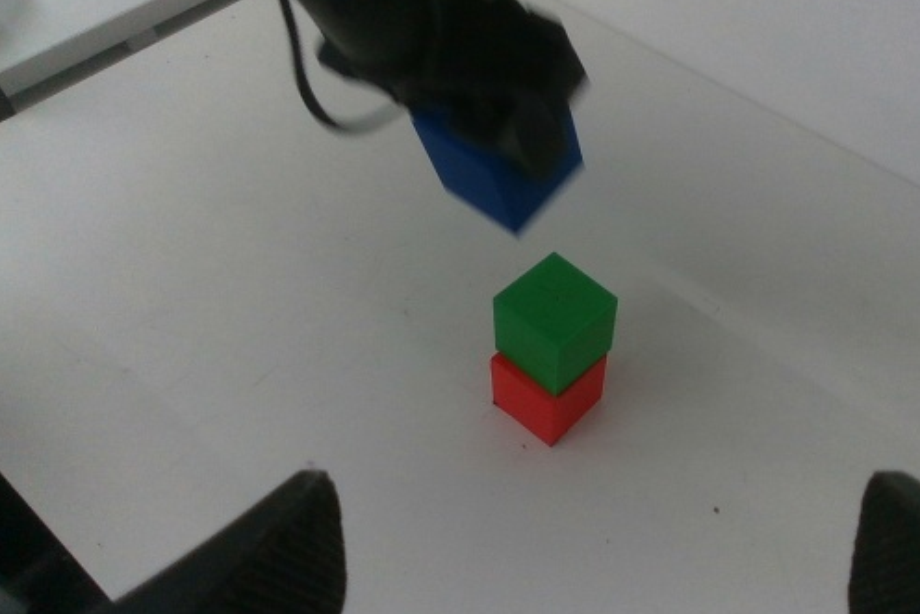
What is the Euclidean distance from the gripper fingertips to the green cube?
33.8 cm
